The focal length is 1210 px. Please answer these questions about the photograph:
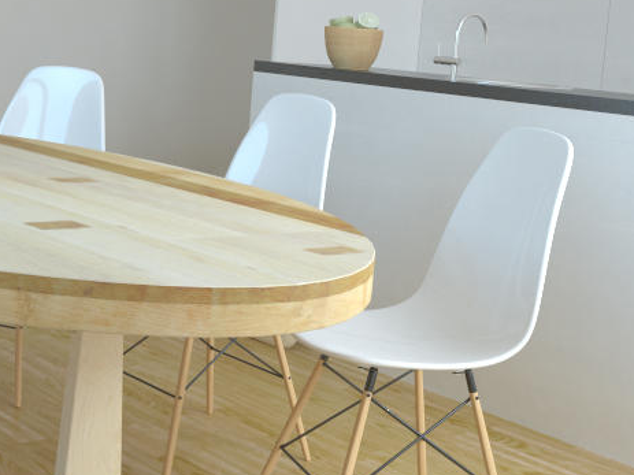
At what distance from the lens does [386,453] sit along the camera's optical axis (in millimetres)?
3185

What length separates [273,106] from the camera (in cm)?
319

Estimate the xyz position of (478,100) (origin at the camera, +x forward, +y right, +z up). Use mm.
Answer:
(3579, 474, 404)

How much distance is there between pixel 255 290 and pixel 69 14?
16.5 ft

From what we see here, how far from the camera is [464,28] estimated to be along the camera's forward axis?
5.93 meters

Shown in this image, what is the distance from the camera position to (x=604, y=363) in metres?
3.32

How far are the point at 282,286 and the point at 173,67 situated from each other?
5365 millimetres

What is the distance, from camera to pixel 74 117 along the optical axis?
143 inches

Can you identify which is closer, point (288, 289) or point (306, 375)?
point (288, 289)

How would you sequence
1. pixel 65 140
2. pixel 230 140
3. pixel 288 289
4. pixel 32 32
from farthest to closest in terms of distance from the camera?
pixel 230 140 > pixel 32 32 > pixel 65 140 > pixel 288 289

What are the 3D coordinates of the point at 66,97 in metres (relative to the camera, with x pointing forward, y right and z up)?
(3.64, -0.77, 0.43)

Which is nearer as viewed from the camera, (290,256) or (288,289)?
(288,289)

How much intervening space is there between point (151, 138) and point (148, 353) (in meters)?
3.06

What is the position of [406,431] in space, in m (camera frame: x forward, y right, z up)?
(3.38, 0.24, -0.53)

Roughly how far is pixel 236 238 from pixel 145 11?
4933 mm

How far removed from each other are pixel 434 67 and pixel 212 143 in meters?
1.60

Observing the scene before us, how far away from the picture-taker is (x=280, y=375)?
304 cm

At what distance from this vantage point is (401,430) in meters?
3.38

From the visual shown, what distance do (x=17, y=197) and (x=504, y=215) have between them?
1.01 m

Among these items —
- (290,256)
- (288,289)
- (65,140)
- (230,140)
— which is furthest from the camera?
(230,140)

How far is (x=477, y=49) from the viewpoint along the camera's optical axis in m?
5.88

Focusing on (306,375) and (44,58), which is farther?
(44,58)

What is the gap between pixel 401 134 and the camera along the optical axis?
3.81 m
